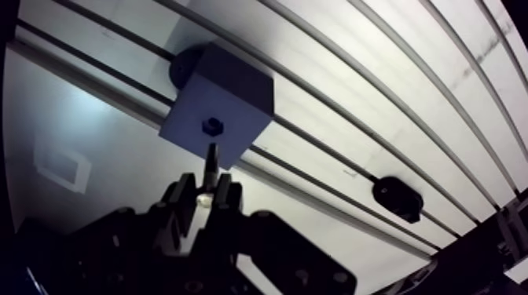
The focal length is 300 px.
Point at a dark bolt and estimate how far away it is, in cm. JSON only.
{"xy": [211, 124], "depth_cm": 25.9}
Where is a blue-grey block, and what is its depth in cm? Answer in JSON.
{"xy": [226, 93], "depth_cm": 23.0}
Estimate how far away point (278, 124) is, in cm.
33.4
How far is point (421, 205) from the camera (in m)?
0.406
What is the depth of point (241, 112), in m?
0.242
